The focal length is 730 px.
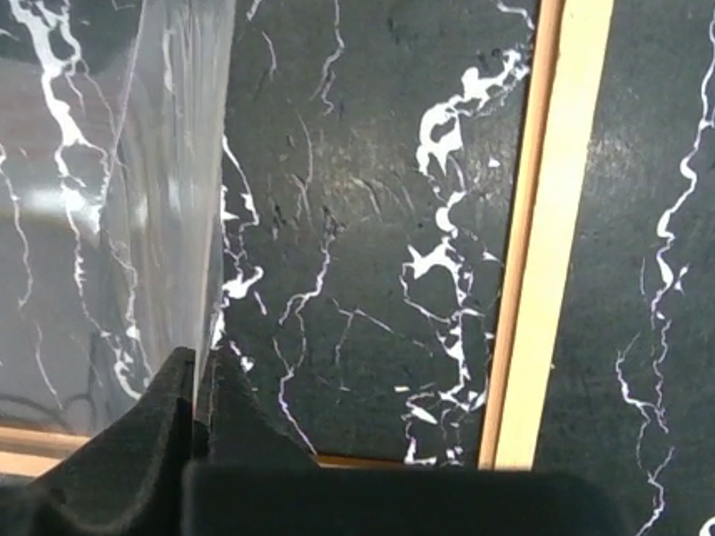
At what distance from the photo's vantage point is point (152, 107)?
284 mm

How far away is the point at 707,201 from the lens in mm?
286

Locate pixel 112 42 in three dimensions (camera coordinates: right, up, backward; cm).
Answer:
(-9.6, 8.8, -27.2)

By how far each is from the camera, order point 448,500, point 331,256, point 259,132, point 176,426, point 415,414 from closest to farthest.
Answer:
point 448,500 < point 176,426 < point 259,132 < point 331,256 < point 415,414

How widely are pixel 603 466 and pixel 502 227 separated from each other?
12.5 cm

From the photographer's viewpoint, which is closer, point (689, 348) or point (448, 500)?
point (448, 500)

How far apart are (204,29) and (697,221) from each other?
0.645ft

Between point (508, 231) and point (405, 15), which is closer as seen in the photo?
point (405, 15)

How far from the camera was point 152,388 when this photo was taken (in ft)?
0.375

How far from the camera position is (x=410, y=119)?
27.9 centimetres

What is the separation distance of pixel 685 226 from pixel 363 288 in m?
0.122

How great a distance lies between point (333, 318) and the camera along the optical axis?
1.046 ft

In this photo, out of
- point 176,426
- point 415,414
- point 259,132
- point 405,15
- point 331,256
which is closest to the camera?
point 176,426

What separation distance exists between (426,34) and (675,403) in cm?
18.6

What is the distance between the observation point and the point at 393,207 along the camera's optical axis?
0.295 meters

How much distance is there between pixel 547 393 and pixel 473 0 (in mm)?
166

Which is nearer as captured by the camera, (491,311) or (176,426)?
(176,426)

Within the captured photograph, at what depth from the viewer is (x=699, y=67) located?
0.266 meters

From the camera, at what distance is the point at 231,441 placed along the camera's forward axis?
90 mm

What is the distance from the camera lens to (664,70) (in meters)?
0.268

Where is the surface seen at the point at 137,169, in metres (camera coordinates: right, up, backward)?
(-0.093, 0.042, -0.296)

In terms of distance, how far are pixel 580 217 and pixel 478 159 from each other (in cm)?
4.5

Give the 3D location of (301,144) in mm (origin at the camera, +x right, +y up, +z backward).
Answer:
(-23, 48, -286)
